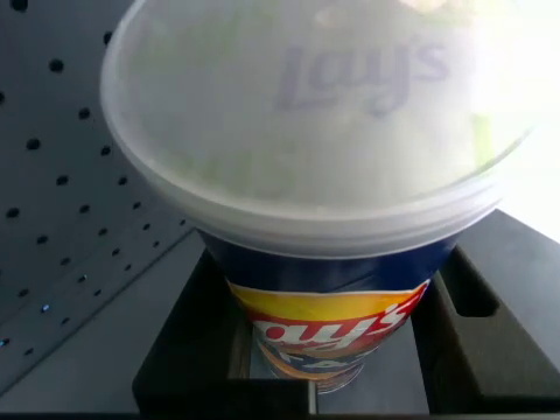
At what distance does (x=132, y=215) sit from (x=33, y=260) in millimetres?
64

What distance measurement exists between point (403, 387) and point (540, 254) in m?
0.16

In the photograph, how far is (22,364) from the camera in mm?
247

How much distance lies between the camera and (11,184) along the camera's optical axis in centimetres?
19.3

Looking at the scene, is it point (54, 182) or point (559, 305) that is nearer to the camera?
point (54, 182)

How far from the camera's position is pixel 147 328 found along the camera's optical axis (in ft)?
0.87

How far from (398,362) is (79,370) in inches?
8.05

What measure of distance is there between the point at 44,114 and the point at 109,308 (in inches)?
5.69

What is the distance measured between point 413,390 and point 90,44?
10.21 inches

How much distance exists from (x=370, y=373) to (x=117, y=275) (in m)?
0.19

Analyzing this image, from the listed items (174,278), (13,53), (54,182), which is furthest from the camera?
(174,278)

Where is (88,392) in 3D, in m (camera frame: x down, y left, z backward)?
(0.114, 0.119, -0.241)

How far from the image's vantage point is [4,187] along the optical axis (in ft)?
0.63

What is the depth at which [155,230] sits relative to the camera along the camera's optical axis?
0.936 ft

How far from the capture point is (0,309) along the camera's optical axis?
0.715 feet

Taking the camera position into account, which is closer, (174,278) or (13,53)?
(13,53)

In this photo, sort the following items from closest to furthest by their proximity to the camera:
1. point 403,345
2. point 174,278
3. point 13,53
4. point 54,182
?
point 13,53 < point 54,182 < point 403,345 < point 174,278

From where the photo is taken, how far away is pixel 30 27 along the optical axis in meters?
0.16

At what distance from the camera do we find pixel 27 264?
0.21 meters

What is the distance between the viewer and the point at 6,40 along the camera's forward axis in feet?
0.52

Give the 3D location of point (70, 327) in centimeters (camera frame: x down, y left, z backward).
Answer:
(7.9, 14.0, -26.1)

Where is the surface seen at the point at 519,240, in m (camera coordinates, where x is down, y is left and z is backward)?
(0.025, -0.191, -0.293)

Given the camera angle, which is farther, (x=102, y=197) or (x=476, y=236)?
(x=476, y=236)
